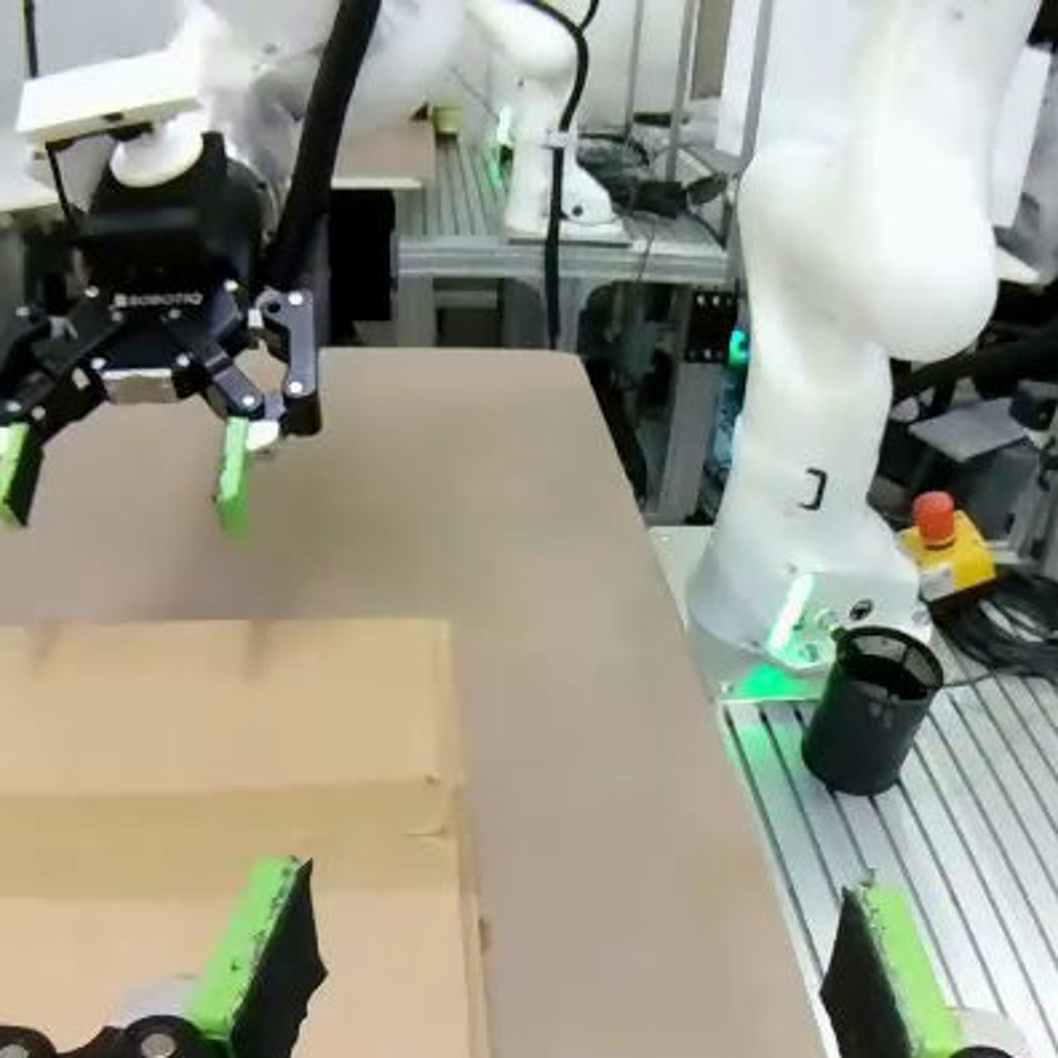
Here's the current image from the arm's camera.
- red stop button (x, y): x=939, y=516
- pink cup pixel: pink cup not visible
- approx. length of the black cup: 12.5 centimetres
